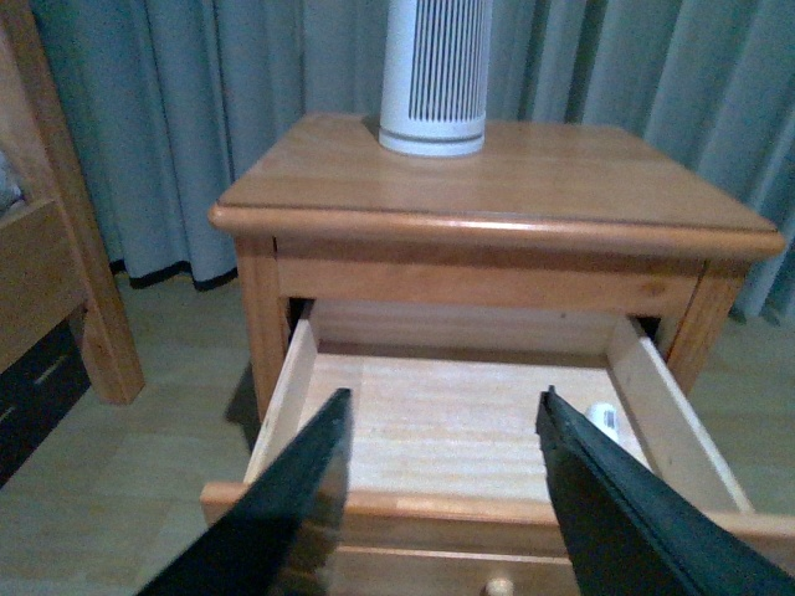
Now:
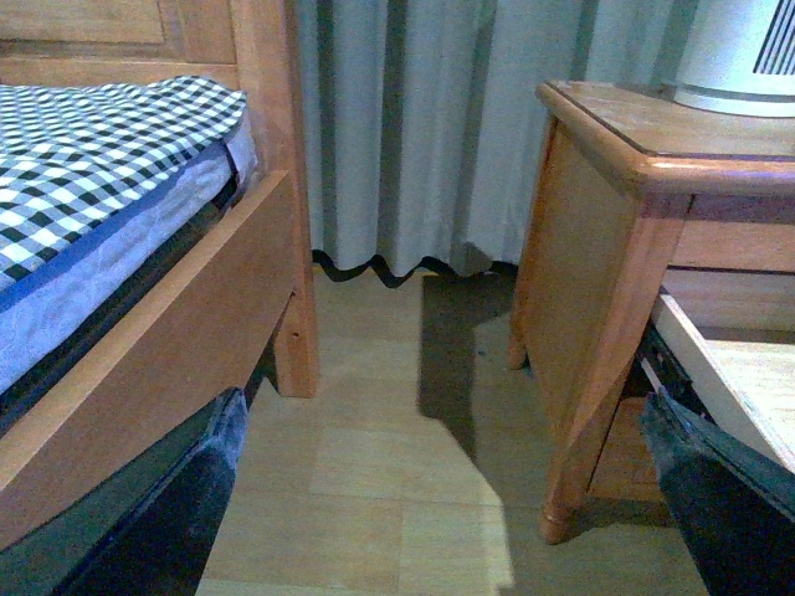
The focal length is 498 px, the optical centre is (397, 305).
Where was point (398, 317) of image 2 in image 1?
hidden
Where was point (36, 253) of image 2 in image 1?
out of view
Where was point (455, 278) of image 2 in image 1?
hidden
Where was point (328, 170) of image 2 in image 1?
hidden
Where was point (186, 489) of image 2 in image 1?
on the gripper
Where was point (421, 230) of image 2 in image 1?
hidden
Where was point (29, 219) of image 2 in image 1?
out of view
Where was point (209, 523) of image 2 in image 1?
on the gripper
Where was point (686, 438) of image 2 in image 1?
on the gripper
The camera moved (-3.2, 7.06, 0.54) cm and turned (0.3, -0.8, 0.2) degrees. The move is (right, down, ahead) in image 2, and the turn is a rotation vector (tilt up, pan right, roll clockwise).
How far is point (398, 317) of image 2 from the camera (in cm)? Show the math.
In image 1: hidden, so can't triangulate
Estimated depth ≈ 107.8 cm
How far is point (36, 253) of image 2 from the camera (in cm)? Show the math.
In image 1: out of view, so can't triangulate
Estimated depth ≈ 25.2 cm
